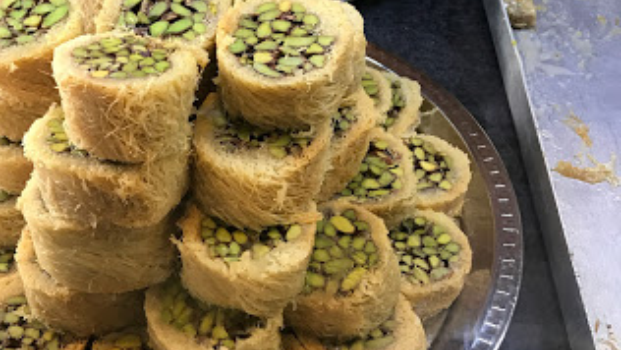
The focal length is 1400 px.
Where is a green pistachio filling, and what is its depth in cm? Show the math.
Location: (282, 40)
Opposite edges: (232, 38), (335, 42)
Size in pixels = √((335 − 232)² + (42 − 38)²) = 103 px
Actual size ≈ 4.9 cm
Depth = focal length × actual size / size in pixels = 1400 × 4.9 / 103 = 66.6 cm
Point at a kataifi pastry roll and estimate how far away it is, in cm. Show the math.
Location: (103, 179)
Opposite edges: (28, 158), (179, 201)
Size in pixels = √((179 − 28)² + (201 − 158)²) = 157 px
Actual size ≈ 7.3 cm
Depth = focal length × actual size / size in pixels = 1400 × 7.3 / 157 = 65.1 cm
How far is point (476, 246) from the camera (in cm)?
82.0
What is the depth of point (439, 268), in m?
0.790
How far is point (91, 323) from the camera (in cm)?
74.2
